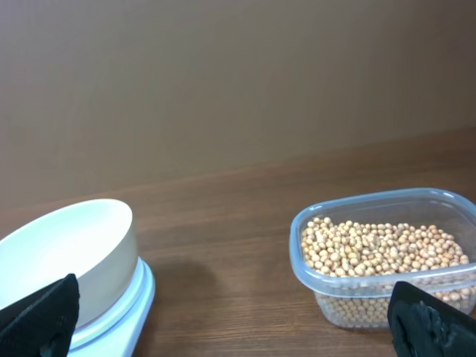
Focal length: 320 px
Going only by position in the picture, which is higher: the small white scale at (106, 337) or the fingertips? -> the fingertips
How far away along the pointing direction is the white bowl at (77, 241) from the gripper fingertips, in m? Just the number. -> 0.255
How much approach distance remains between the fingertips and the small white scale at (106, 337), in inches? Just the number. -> 5.5
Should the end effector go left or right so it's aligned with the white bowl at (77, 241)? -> left
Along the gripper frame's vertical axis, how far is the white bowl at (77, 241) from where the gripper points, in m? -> down: 0.165
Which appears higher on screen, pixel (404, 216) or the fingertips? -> pixel (404, 216)
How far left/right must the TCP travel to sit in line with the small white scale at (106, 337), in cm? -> left: 12.2
